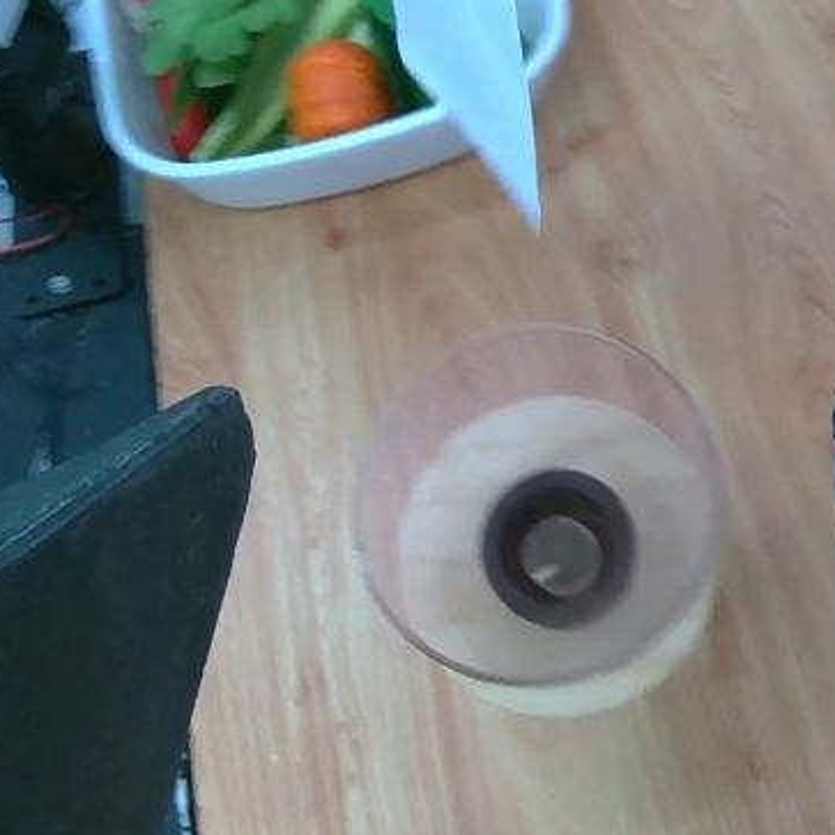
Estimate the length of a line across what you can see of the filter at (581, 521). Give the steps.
Actual size: about 13.5 cm
Edges: (355, 521), (721, 521)
Apparent size = 721 - 355 = 366 px
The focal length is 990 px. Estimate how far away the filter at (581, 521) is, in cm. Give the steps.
Depth = focal length * actual size / apparent size = 990 * 13.5 / 366 = 36.5 cm
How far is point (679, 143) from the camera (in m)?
0.62
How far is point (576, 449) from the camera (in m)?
0.39
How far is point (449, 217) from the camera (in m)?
0.61
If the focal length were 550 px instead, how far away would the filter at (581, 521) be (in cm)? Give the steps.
Depth = focal length * actual size / apparent size = 550 * 13.5 / 366 = 20.3 cm
